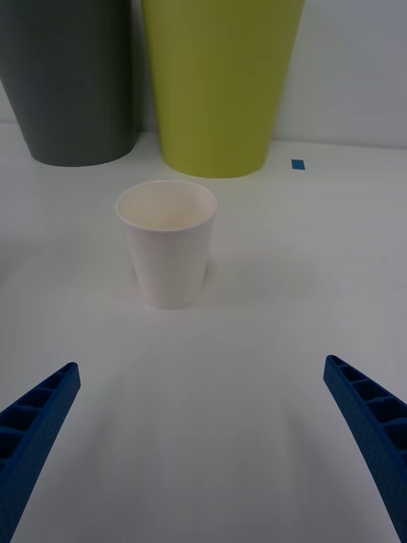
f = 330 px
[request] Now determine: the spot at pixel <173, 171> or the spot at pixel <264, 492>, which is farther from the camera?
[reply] The spot at pixel <173, 171>
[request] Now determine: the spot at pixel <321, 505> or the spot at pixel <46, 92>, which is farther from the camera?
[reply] The spot at pixel <46, 92>
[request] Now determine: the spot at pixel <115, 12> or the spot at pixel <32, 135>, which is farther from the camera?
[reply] The spot at pixel <32, 135>
